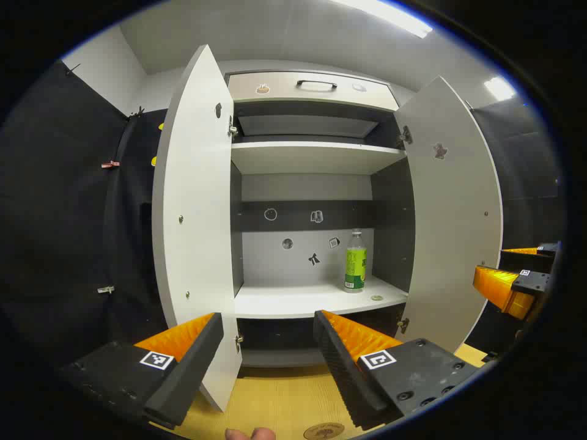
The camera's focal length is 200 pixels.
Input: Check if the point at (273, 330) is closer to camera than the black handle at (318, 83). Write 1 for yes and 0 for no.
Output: 0
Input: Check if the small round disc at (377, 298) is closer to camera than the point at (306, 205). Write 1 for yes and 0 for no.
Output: 1
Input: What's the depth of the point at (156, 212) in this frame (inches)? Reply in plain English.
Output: From the lens, the point at (156, 212) is about 6 in away.
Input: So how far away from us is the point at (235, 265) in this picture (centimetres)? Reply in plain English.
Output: The camera is separated from the point at (235, 265) by 51 cm.
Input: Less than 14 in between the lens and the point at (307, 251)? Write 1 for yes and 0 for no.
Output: 0
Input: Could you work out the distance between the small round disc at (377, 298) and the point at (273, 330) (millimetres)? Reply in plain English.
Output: The direct distance between the small round disc at (377, 298) and the point at (273, 330) works out to 392 mm.
